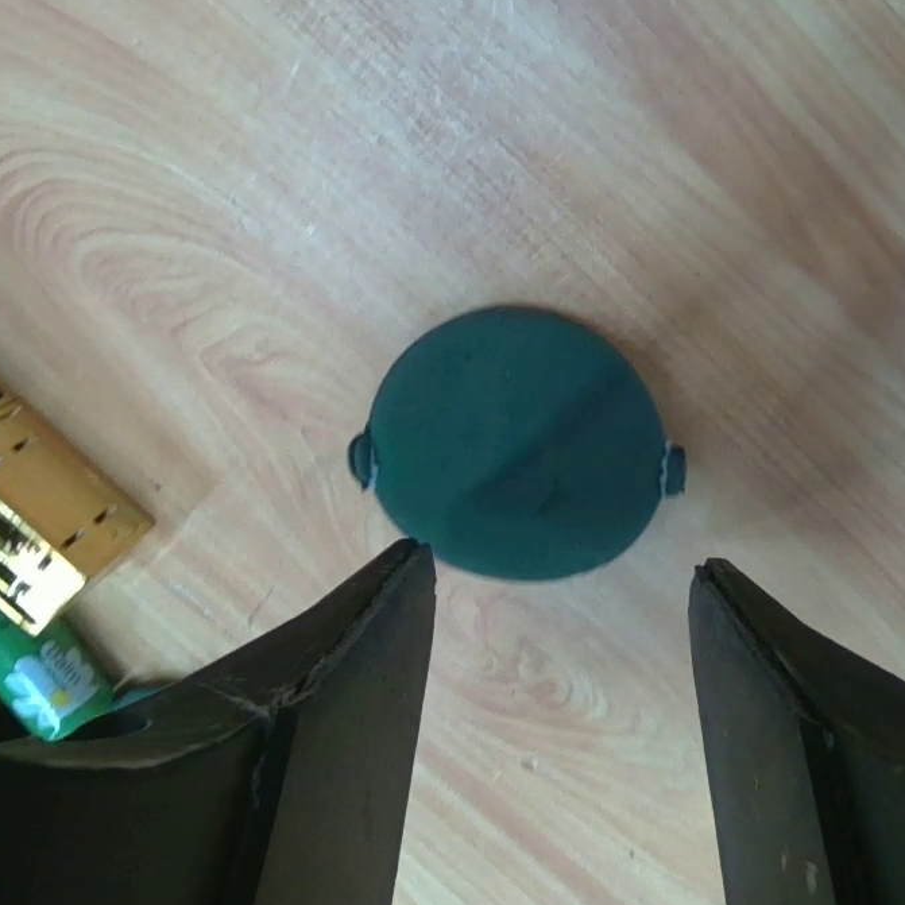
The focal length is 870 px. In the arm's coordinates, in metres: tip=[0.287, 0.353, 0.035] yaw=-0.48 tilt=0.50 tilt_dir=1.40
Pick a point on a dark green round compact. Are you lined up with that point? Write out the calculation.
Dark green round compact: pixel (519, 465)
Where the gripper would land: (563, 549)
Error right in the image ≈ -0.007 m
Error up in the image ≈ 0.016 m
Image right, in the arm's axes = (cos(yaw), sin(yaw)) = (cos(-0.48), sin(-0.48)) = (0.887, -0.462)
Image up, in the arm's axes = (-sin(yaw), cos(yaw)) = (0.462, 0.887)
Move = error right * image right + error up * image up = -0.007 * (0.887, -0.462) + 0.016 * (0.462, 0.887) = (0.001, 0.017) m
Goal = tip + move = (0.287, 0.353) + (0.001, 0.017) = (0.288, 0.370) m
Distance to move = sqrt(0.001^2 + 0.017^2) = 0.017 m
Lined up (within 0.02 m)? 0.017 < 0.02, so yes
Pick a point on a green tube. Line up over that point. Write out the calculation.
Green tube: pixel (39, 670)
Where the gripper would land: (563, 549)
Error right in the image ≈ -0.115 m
Error up in the image ≈ -0.039 m
Image right, in the arm's axes = (cos(yaw), sin(yaw)) = (cos(-0.48), sin(-0.48)) = (0.887, -0.462)
Image up, in the arm's axes = (-sin(yaw), cos(yaw)) = (0.462, 0.887)
Move = error right * image right + error up * image up = -0.115 * (0.887, -0.462) + (-0.039) * (0.462, 0.887) = (-0.120, 0.019) m
Goal = tip + move = (0.287, 0.353) + (-0.120, 0.019) = (0.167, 0.372) m
Distance to move = sqrt((-0.120)^2 + 0.019^2) = 0.121 m
Lined up already (within 0.02 m)? 0.121 >= 0.02, so no
